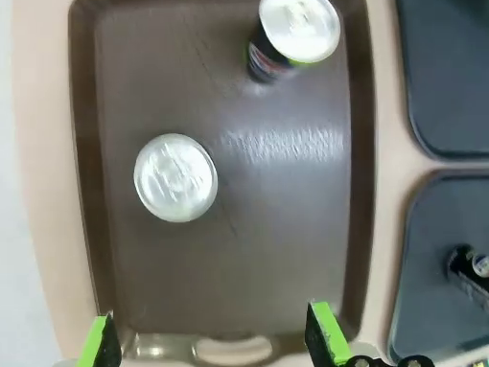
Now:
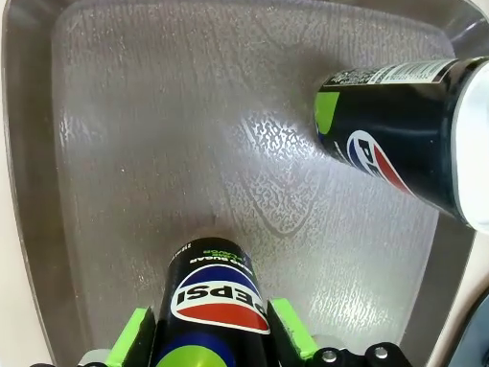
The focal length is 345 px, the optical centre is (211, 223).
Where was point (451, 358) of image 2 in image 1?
[403, 258]
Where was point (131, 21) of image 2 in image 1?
[138, 18]
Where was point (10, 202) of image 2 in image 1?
[61, 127]
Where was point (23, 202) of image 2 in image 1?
[73, 118]
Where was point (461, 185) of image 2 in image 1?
[274, 38]
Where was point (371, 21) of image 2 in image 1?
hidden
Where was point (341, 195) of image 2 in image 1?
[271, 110]
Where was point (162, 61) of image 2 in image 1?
[156, 38]
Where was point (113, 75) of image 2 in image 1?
[129, 47]
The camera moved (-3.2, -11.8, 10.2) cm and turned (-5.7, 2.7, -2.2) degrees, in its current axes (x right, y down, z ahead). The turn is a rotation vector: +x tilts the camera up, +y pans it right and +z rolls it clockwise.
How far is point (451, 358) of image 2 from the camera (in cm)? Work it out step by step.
Same point in image 1: (403, 258)
Lens distortion: too large to triangulate
Depth by eye: about 25.9 cm
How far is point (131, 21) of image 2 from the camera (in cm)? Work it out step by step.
Same point in image 1: (138, 18)
Lens distortion: too large to triangulate
Depth by eye: about 15.7 cm
